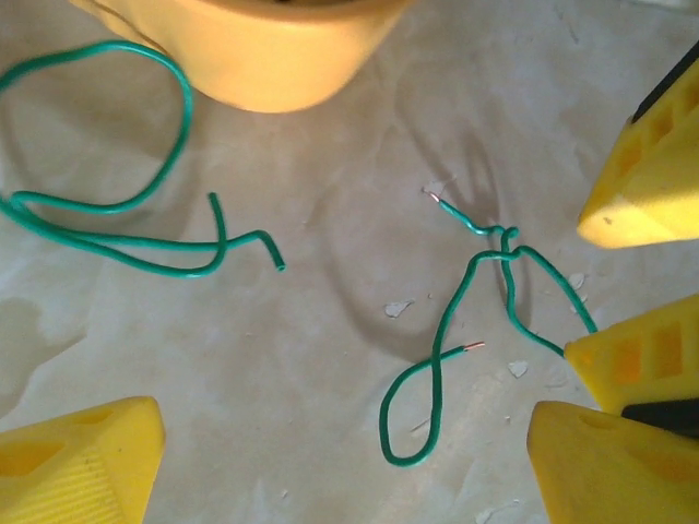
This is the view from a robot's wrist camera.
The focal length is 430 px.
* **direct distance the surface at [15, 391]–the surface at [538, 173] (centimeters):** 21
* **direct distance the surface at [668, 165]–the surface at [258, 475] (centimeters):** 15
* **direct distance the surface at [165, 469]–the surface at [117, 306] (centimeters):** 5
* **depth to the surface at [668, 165] (centimeters):** 11
* **farther item, the surface at [258, 475] vs the surface at [255, 19]:** surface at [258, 475]
* **closer to camera (the surface at [538, 173] vs the surface at [117, 306]):** surface at [117, 306]
* **estimated depth of the surface at [165, 469] (centimeters):** 13
